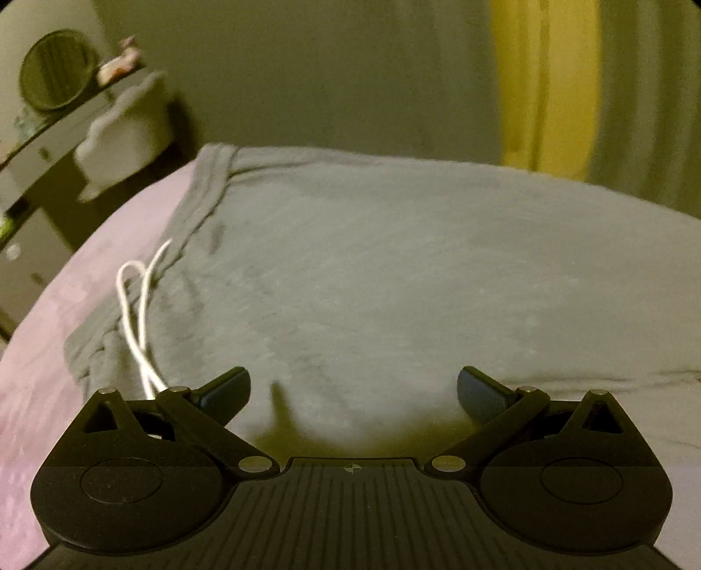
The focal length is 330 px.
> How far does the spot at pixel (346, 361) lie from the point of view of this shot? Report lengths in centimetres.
I'd say 19 centimetres.
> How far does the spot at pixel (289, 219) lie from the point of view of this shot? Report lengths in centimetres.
I'd say 30 centimetres.
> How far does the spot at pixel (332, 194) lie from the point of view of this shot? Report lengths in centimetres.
I'd say 32 centimetres.
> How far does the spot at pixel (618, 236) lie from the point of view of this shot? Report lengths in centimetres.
I'd say 22 centimetres.
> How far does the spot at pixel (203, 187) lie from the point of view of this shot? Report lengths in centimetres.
I'd say 35 centimetres.
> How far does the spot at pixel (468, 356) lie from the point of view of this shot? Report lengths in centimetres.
I'd say 18 centimetres.
